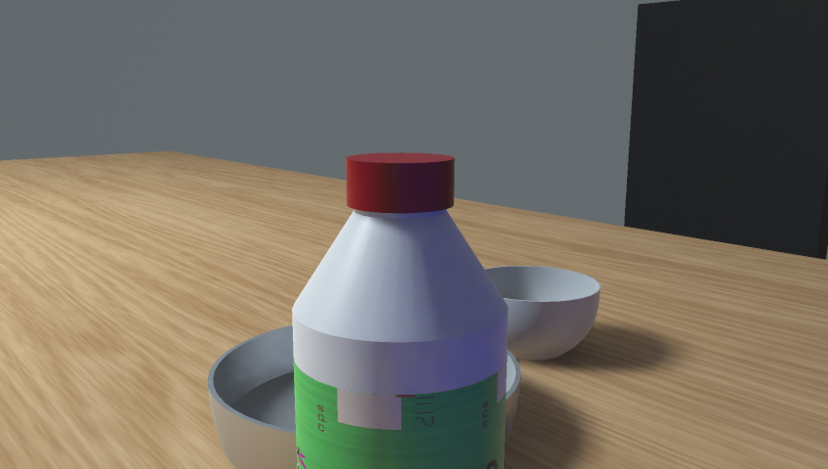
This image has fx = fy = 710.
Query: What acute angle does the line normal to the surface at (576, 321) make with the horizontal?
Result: ~9°
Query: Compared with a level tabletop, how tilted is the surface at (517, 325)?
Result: ~79°
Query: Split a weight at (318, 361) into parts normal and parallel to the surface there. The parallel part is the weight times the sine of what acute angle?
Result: ~90°
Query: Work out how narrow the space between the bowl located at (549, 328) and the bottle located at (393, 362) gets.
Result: ~16.3 cm
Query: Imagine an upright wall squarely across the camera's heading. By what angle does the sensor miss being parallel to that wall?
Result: ~12°
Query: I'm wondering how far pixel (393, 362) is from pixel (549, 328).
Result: ~23.8 cm
